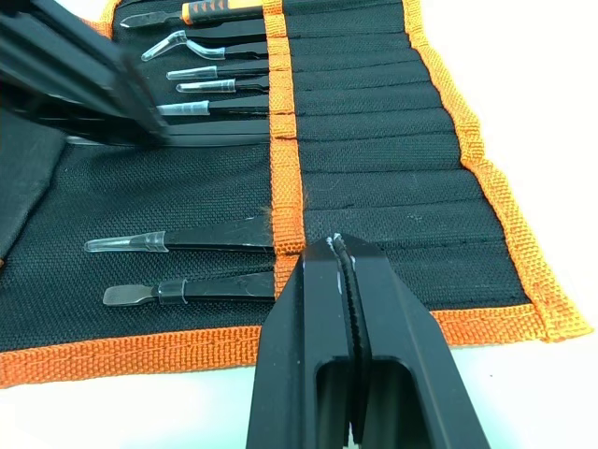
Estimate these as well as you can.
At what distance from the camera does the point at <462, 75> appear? 14.9 centimetres
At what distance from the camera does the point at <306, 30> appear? 17.8 centimetres
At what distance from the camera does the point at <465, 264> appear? 10.3 centimetres
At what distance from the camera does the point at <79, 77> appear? 10.8 centimetres
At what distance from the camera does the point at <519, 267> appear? 10.1 centimetres
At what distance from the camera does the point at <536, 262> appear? 10.1 centimetres
